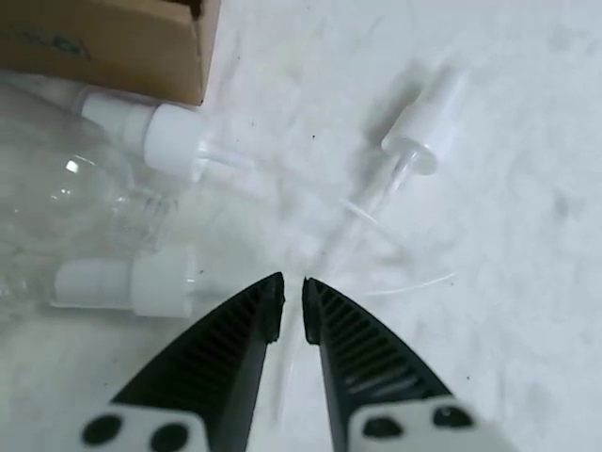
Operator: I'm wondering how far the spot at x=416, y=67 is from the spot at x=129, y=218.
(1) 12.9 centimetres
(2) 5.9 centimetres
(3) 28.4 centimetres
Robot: (1)
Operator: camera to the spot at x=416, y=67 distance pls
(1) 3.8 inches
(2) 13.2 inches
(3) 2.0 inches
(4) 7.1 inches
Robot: (4)
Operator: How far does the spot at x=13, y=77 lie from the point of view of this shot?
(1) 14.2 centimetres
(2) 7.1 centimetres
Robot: (1)
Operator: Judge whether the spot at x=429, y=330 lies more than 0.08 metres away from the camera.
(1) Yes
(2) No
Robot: (1)
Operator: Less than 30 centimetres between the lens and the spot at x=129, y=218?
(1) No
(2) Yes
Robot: (2)
